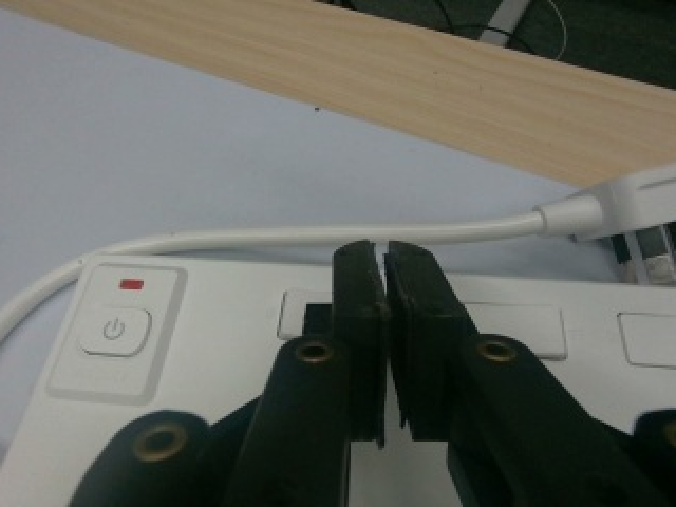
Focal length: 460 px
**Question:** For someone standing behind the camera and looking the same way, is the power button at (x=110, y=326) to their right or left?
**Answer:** Left.

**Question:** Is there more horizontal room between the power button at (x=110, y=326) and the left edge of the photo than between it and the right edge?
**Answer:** No.

